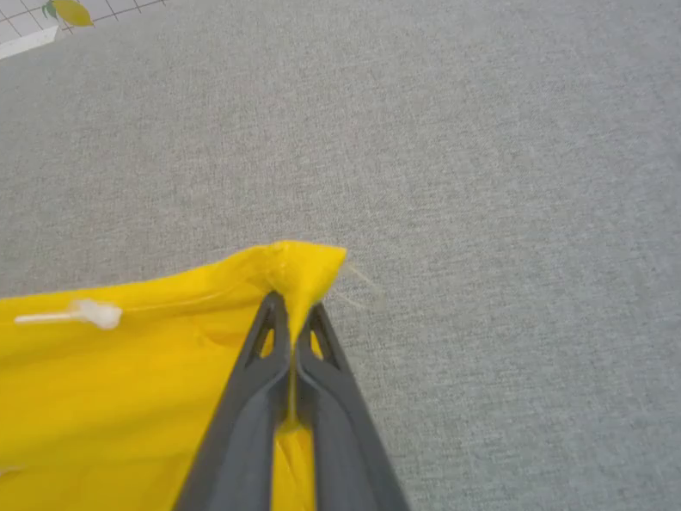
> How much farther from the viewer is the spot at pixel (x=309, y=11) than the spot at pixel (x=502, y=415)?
13 cm.
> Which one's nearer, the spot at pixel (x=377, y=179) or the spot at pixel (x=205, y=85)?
The spot at pixel (x=377, y=179).
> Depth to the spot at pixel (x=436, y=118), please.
23 cm.
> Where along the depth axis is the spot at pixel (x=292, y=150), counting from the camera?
22 cm.
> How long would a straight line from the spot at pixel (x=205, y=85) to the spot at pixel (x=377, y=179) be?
13 cm.
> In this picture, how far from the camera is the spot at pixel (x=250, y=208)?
21 cm.
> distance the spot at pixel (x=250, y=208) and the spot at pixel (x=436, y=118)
10 cm.
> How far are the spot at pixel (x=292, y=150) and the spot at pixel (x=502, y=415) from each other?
15 cm.
